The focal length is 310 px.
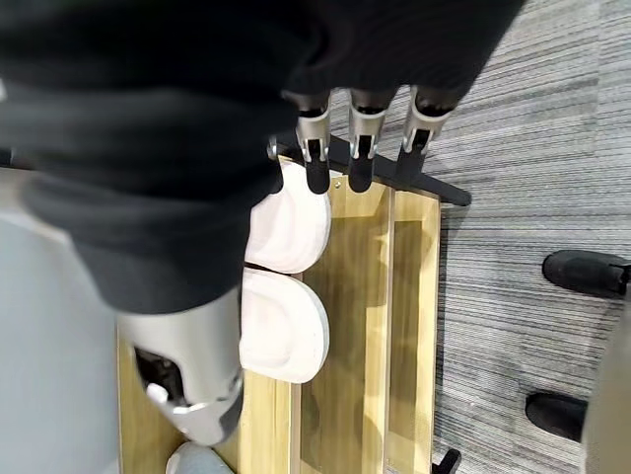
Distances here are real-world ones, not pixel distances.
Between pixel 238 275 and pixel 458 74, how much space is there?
6.5 cm

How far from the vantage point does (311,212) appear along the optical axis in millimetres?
240

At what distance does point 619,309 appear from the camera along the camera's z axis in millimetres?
456

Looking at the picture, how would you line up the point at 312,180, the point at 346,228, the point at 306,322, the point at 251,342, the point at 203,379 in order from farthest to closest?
the point at 346,228, the point at 251,342, the point at 306,322, the point at 312,180, the point at 203,379

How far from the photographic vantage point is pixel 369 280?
1.357ft

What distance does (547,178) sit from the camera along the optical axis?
1.665 feet

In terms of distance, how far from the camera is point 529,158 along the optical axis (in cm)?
52.2

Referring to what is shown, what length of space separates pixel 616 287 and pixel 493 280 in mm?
164

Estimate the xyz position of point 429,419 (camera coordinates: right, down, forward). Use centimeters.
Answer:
(23.1, 30.3, 56.2)

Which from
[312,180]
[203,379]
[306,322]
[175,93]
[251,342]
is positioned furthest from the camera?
[251,342]

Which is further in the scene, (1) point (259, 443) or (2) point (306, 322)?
(1) point (259, 443)

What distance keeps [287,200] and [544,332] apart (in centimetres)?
52.5

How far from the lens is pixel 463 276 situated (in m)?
0.60

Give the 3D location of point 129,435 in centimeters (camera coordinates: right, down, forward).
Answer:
(-21.1, 22.4, 37.6)

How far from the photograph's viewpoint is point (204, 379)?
0.06 m

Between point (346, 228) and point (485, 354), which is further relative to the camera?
point (485, 354)

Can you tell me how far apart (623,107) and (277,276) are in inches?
22.62

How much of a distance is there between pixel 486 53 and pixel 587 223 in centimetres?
57.8

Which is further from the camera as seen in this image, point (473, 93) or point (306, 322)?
point (473, 93)

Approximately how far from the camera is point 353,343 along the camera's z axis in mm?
433

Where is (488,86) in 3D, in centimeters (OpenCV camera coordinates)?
(33.6, -30.0, 55.7)

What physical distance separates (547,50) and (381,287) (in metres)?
0.49

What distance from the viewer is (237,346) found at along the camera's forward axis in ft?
0.22
